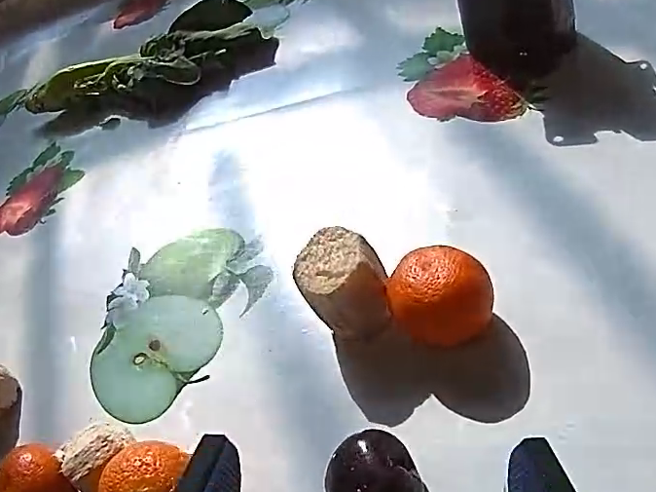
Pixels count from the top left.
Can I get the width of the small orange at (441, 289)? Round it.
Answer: Something like 3 centimetres.
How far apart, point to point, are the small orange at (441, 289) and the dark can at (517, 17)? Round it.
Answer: approx 15 centimetres
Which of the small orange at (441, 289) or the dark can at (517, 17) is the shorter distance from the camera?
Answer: That's the small orange.
